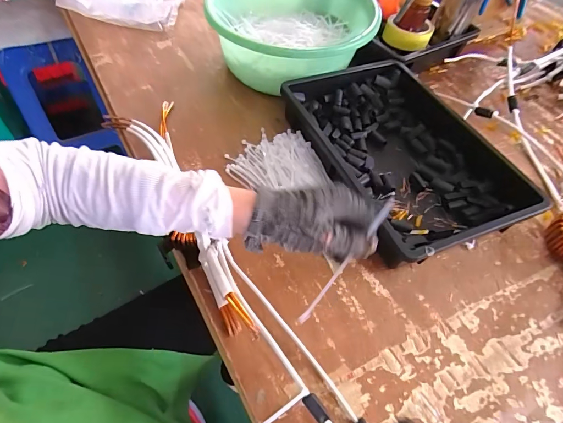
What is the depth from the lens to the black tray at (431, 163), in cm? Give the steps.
Opposite edges: (282, 87), (547, 206)
True size across the line of sight ≈ 46.5 cm
Size in pixels = √((547 − 282)² + (206 − 87)²) = 290 px
Focal length ≈ 330 px
Distance = focal length × true size / size in pixels = 330 × 46.5 / 290 = 52.9 cm
